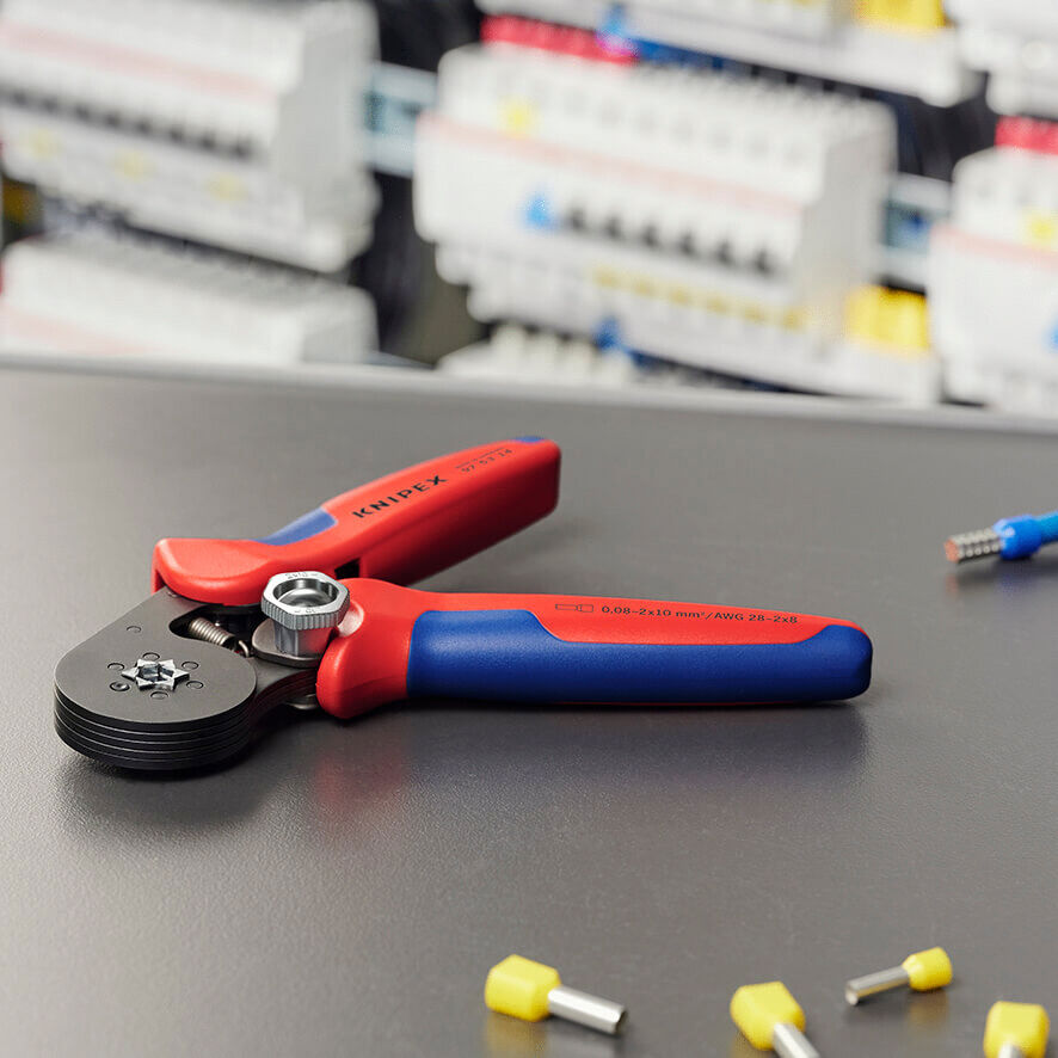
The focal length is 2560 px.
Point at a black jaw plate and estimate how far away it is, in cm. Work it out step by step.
Pixel: (165, 712)
Opposite edges: (55, 693), (313, 688)
Size in the image = √((313 - 55)² + (693 - 688)²) = 258 px
Actual size ≈ 5.6 cm
Distance from the camera = focal length · actual size / size in the image = 2560 · 5.6 / 258 = 55.6 cm
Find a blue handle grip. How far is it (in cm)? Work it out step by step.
Pixel: (622, 668)
Opposite edges: (411, 657), (869, 675)
Size in the image = √((869 - 411)² + (675 - 657)²) = 458 px
Actual size ≈ 10.5 cm
Distance from the camera = focal length · actual size / size in the image = 2560 · 10.5 / 458 = 58.7 cm
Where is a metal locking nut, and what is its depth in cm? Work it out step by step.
Pixel: (305, 610)
Opposite edges: (299, 657), (309, 570)
Size in the image = √((309 - 299)² + (657 - 570)²) = 88 px
Actual size ≈ 2.0 cm
Distance from the camera = focal length · actual size / size in the image = 2560 · 2.0 / 88 = 58.2 cm
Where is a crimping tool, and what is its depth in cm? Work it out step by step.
Pixel: (407, 634)
Opposite edges: (61, 664), (855, 628)
Size in the image = √((855 - 61)² + (664 - 628)²) = 795 px
Actual size ≈ 18.3 cm
Distance from the camera = focal length · actual size / size in the image = 2560 · 18.3 / 795 = 58.9 cm
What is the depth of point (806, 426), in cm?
77.9
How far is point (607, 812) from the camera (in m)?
0.554
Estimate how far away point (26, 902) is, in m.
0.517
